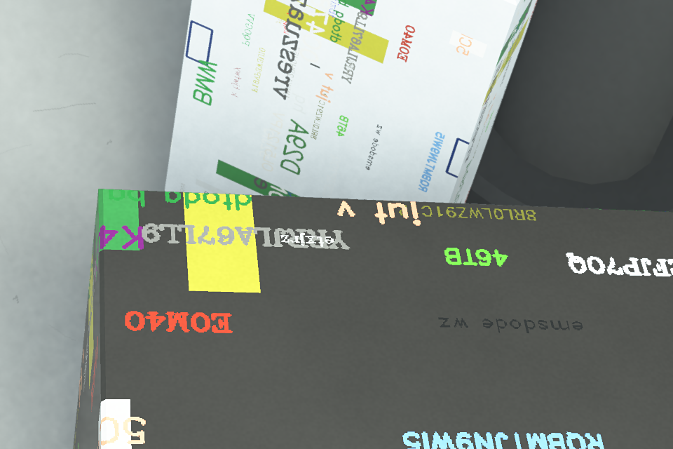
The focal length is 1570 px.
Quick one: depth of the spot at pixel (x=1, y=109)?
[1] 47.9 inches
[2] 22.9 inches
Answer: 2
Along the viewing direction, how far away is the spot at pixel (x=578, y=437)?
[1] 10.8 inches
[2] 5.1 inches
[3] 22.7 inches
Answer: 1
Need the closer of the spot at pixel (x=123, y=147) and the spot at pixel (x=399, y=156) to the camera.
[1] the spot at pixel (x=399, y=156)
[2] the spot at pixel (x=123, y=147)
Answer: 1
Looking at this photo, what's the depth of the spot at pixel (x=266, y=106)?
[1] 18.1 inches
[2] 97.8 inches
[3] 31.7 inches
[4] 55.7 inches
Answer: 1
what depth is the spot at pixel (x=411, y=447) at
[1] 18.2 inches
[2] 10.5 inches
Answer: 2
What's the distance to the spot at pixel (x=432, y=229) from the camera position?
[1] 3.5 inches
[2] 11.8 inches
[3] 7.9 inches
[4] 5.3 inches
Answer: 2
